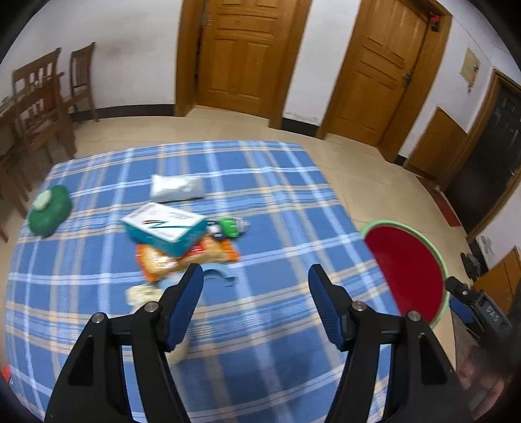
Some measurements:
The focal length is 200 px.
To fit around the white packet near (176, 187), the fingers should spread 0.033 m.
The camera sees the orange snack wrapper near (184, 259) at a depth of 0.182 m.
Measured from the camera, the closer of the pale crumpled scrap near (140, 293) and the blue plaid table near (277, 202) is the pale crumpled scrap.
